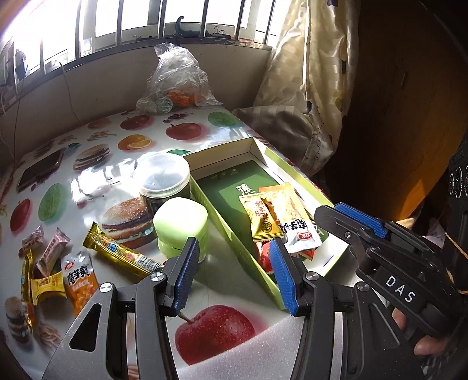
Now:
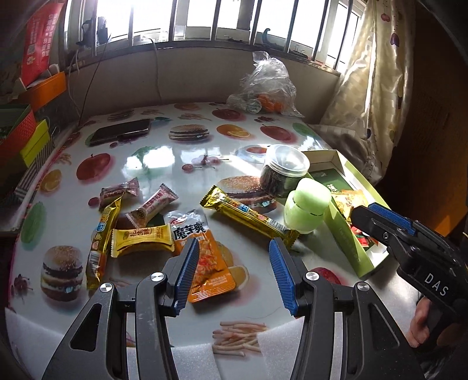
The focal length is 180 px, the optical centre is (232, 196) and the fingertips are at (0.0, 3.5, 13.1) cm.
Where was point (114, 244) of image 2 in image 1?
[33, 293]
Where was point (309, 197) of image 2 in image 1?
[166, 229]
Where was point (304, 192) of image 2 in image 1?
[160, 223]
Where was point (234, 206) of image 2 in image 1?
[104, 246]
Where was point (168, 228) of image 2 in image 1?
[62, 274]
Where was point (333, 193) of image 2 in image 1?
[244, 197]
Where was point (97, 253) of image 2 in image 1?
[24, 303]
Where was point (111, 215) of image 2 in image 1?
[27, 267]
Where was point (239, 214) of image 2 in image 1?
[110, 254]
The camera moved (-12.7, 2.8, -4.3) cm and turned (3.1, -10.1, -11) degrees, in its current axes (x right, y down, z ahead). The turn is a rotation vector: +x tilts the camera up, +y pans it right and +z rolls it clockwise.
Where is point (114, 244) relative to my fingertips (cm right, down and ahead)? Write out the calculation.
Match in image 1: (33, 293)
Lens distortion: too large to triangulate
Depth ~ 17.6 cm
Right of the camera ~ -14.1 cm
Down from the camera ~ 5.7 cm
Offset = (right, down, depth) - fingertips = (-14.1, 5.7, 17.6) - (0.0, 3.5, 13.1) = (-14.1, 2.2, 4.5) cm
Between the fingers? no
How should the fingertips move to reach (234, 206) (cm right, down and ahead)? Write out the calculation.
Match in image 1: (104, 246)
Lens distortion: too large to triangulate
Depth ~ 22.7 cm
Right of the camera = (x - centre x) * depth / focal length = (234 - 232) * 22.7 / 180 = 0.3 cm
Down from the camera = (y - centre y) * depth / focal length = (206 - 196) * 22.7 / 180 = 1.3 cm
Offset = (right, down, depth) - fingertips = (0.3, 1.3, 22.7) - (0.0, 3.5, 13.1) = (0.3, -2.2, 9.6) cm
Between the fingers? no
